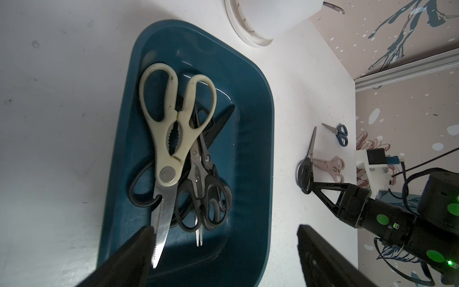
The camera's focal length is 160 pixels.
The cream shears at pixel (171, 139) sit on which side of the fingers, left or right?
Left.
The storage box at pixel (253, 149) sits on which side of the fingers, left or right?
Right.
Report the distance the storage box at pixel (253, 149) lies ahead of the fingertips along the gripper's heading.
Roughly 5.2 in.
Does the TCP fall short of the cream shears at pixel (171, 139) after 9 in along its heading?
Nope.
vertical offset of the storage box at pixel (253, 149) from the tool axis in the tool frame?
0.9 in down.
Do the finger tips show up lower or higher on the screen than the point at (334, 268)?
Higher.
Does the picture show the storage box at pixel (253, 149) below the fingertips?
Nope.
